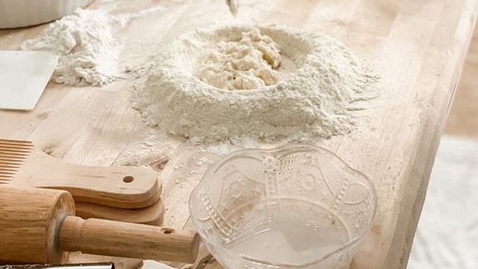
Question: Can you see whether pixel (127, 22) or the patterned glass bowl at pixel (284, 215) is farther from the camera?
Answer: pixel (127, 22)

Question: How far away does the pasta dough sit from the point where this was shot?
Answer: around 1126 millimeters

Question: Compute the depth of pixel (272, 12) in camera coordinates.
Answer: around 1240 millimeters

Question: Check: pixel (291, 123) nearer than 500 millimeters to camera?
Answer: no

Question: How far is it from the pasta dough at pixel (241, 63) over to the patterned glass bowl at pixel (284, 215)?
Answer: around 167 millimeters

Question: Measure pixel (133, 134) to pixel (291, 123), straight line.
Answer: around 120 millimeters

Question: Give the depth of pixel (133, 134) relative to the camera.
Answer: around 1069 millimeters

